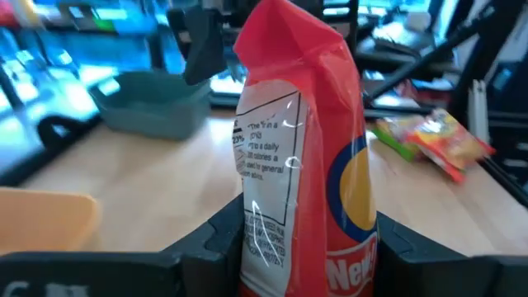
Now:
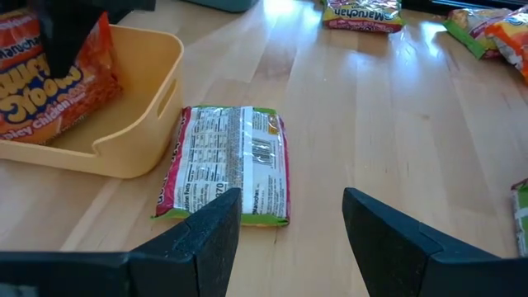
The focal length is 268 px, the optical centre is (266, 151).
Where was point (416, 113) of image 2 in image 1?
hidden
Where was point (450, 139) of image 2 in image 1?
hidden
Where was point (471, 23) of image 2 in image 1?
[395, 132]
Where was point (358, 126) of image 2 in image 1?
hidden
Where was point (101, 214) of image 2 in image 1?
out of view
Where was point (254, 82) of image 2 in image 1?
[195, 216]
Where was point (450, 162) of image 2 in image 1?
hidden
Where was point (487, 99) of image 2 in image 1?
[428, 202]
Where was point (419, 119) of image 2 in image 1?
hidden
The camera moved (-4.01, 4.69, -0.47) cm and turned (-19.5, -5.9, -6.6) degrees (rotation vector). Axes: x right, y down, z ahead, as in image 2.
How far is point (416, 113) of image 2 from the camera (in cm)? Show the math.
Same point in image 1: hidden, so can't triangulate
Depth by eye ≈ 34.5 cm
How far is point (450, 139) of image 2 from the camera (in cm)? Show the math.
Same point in image 1: hidden, so can't triangulate
Depth by eye ≈ 32.2 cm
